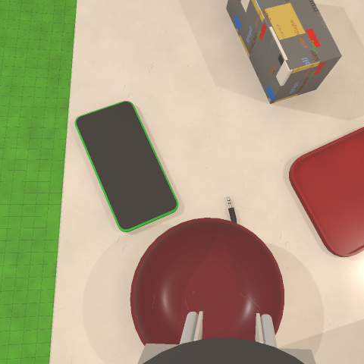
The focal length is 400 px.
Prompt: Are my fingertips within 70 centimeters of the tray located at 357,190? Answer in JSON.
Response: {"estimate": true}

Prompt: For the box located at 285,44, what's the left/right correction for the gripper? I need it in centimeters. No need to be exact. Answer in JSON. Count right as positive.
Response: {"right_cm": 6}

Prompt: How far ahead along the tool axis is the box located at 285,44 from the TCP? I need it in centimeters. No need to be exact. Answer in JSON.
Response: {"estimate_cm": 31}

